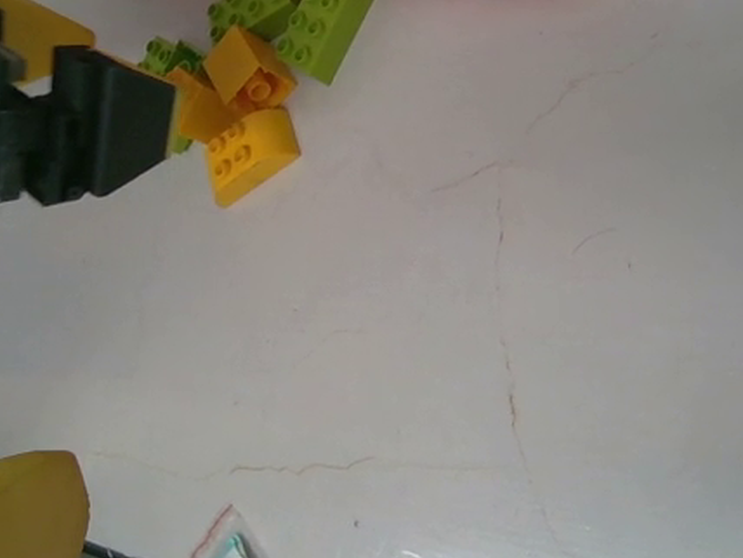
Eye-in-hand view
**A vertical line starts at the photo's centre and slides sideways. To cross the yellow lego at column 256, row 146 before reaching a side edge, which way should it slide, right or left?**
left

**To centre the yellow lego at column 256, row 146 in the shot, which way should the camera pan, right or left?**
left

